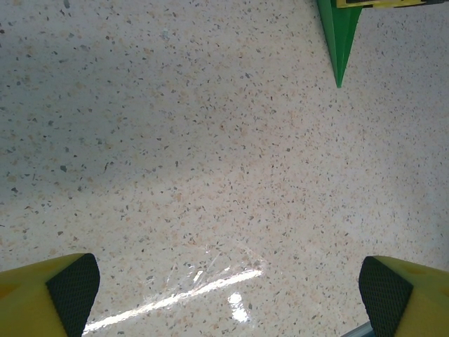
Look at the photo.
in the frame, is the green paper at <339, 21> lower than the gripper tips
No.
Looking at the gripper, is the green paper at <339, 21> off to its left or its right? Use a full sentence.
For alignment with the green paper at <339, 21>, the direction of travel is right.
